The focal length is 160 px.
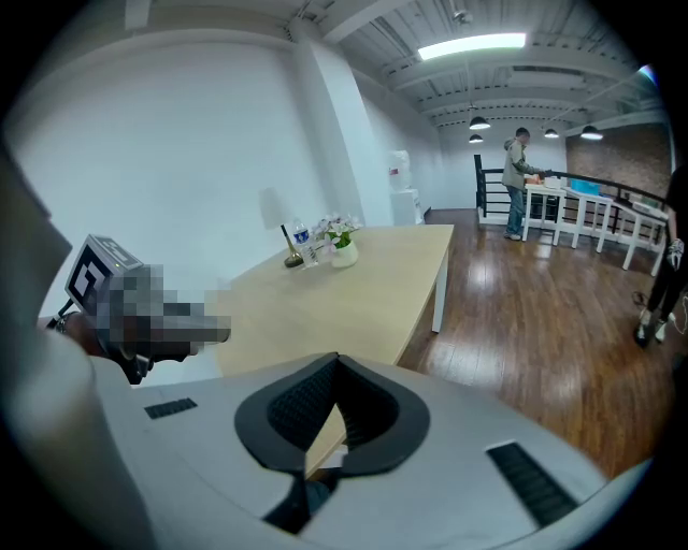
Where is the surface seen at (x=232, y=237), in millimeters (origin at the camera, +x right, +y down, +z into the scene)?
(-662, -218, 876)

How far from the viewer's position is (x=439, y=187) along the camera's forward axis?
3631 millimetres

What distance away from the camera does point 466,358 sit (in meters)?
0.79

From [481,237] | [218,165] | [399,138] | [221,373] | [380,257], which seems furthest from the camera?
[399,138]

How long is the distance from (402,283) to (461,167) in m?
4.79

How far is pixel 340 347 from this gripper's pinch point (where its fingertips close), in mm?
219

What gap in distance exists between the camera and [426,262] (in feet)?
1.56

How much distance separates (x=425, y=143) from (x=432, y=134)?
0.70 meters

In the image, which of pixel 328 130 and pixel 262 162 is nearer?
pixel 262 162

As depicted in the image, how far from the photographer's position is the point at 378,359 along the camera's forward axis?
26.0cm

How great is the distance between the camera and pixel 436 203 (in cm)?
382.0

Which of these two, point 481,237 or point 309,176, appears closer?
point 309,176

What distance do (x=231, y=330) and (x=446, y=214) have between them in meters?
4.34

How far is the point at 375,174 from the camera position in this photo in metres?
1.44

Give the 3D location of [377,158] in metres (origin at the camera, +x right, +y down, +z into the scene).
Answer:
(0.386, -1.185, 1.437)

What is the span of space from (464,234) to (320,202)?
2.32 metres

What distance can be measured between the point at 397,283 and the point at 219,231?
992 mm

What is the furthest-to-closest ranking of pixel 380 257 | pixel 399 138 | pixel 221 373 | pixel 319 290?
pixel 399 138
pixel 380 257
pixel 319 290
pixel 221 373

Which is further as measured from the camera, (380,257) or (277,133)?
(277,133)

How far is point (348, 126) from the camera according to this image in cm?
107.8

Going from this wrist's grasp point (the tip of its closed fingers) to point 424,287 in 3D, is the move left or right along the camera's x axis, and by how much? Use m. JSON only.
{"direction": "right", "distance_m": 0.221}

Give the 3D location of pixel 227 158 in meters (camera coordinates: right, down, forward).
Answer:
(-0.701, -0.714, 0.753)

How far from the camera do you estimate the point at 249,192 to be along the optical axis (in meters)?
0.90

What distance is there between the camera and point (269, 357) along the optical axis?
32.2 centimetres

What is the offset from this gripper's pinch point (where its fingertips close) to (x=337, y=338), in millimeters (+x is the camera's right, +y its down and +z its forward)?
(0, 86, 220)

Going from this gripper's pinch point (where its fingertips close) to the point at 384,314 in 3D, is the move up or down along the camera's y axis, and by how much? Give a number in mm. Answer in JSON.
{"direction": "down", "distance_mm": 39}

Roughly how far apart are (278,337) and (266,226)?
0.53m
